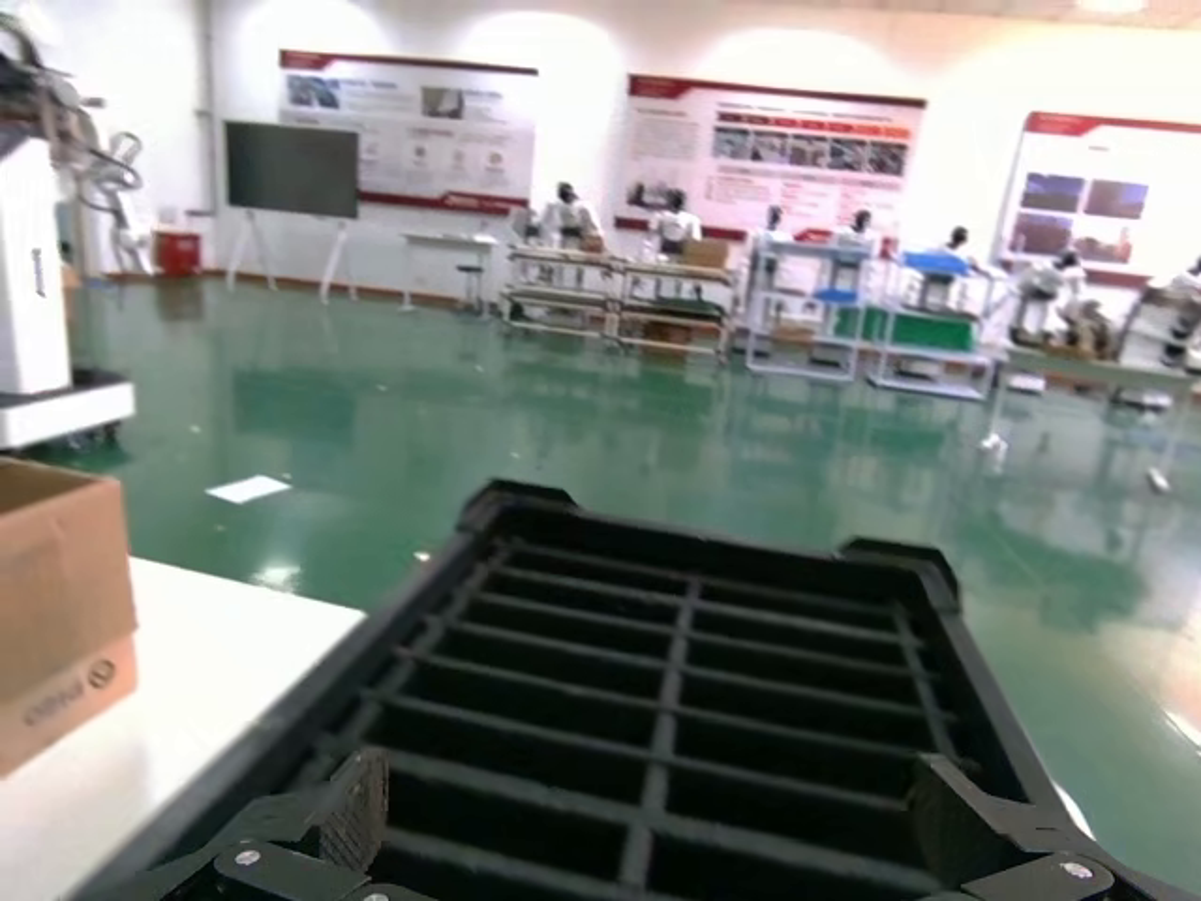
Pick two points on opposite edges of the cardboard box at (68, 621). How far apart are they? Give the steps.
Physical size: about 17.3 cm
Edges: (68, 472), (68, 731)
Size in the image = 731 - 472 = 259 px
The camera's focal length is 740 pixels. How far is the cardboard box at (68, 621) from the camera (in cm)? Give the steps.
Depth = focal length * physical size / size in the image = 740 * 17.3 / 259 = 49.4 cm
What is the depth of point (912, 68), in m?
5.527
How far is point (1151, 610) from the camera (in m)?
2.620
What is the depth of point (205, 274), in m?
7.070
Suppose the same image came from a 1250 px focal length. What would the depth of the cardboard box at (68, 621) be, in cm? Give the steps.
Depth = focal length * physical size / size in the image = 1250 * 17.3 / 259 = 83.5 cm
